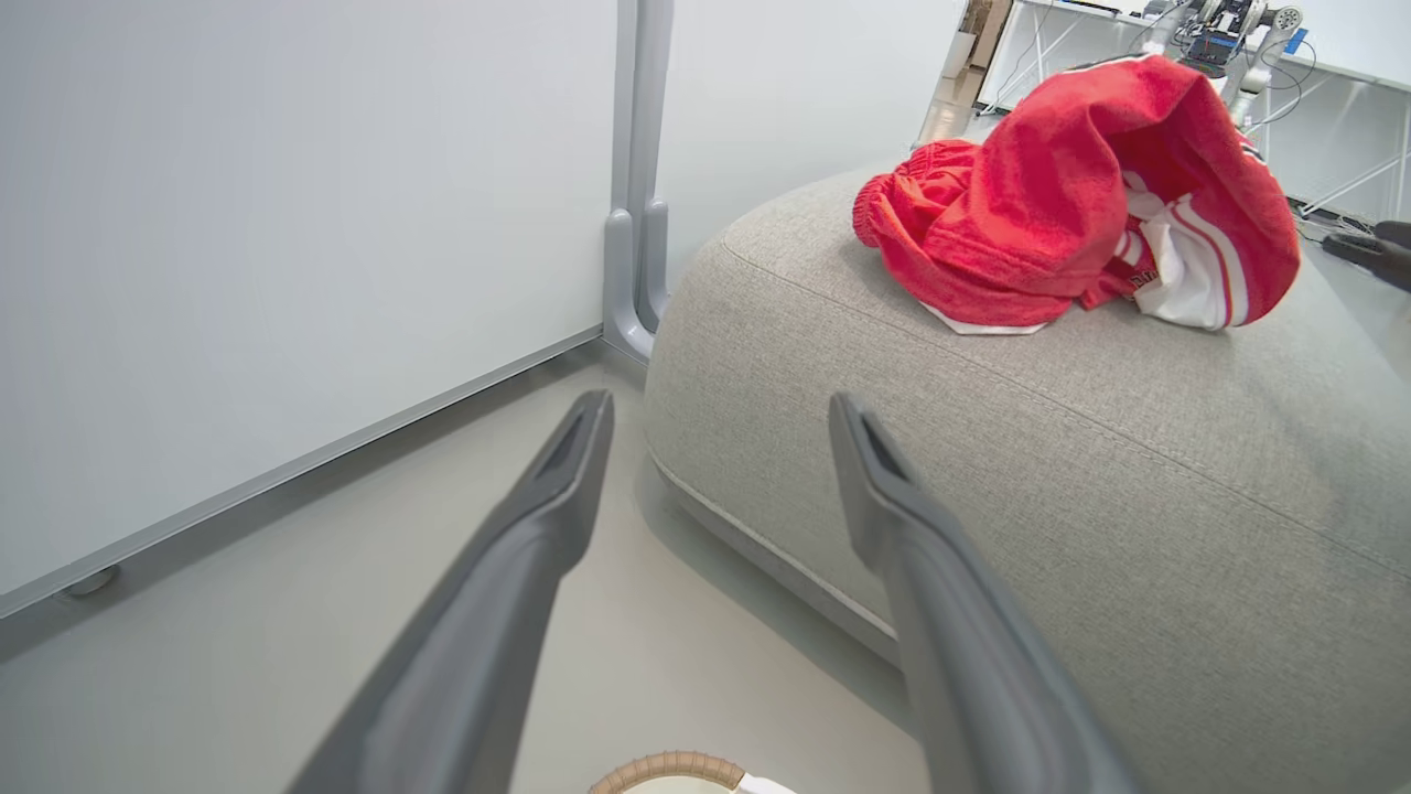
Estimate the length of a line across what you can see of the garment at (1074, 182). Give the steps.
Physical span ≈ 12.9 cm
Edges: (1073, 70), (1077, 299)
Span in the image = sqrt((1077 - 1073)^2 + (299 - 70)^2) = 229 px
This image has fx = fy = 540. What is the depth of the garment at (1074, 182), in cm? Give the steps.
Depth = focal length * physical span / span in the image = 540 * 12.9 / 229 = 30.4 cm
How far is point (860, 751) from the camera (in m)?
0.433
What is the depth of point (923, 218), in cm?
33.6
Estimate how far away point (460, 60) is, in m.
0.432
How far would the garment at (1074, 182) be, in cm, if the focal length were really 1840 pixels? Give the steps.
Depth = focal length * physical span / span in the image = 1840 * 12.9 / 229 = 103.7 cm
